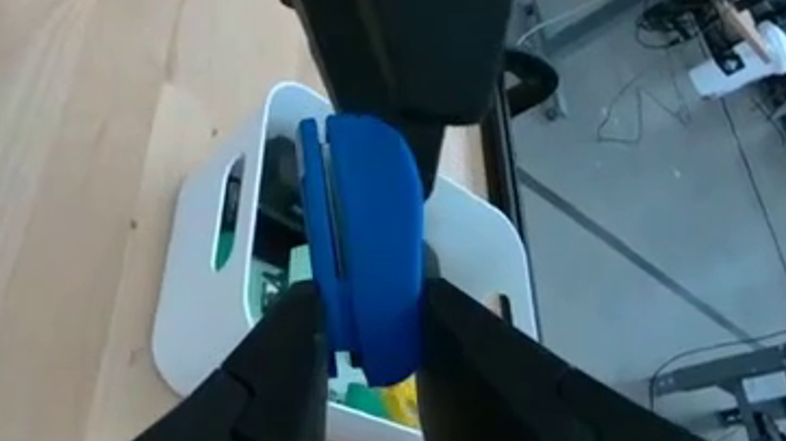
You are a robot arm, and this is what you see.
Input: The blue tape roll: how long?
Output: 3.9cm
Input: To pick up the blue tape roll, how wide is it across?
Output: 1.6cm
Input: Could you estimate how far the blue tape roll is from the camera?
Output: 10.1cm
